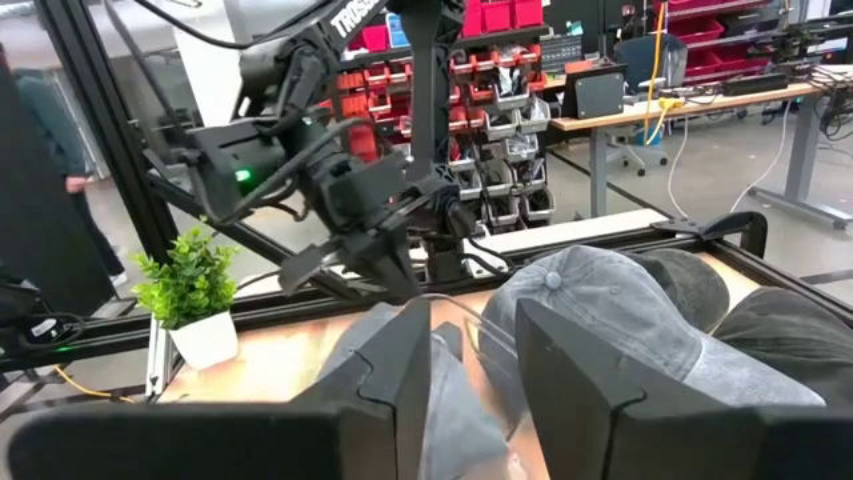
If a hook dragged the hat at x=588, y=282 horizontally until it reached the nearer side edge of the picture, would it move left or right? right
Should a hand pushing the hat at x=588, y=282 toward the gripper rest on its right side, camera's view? yes
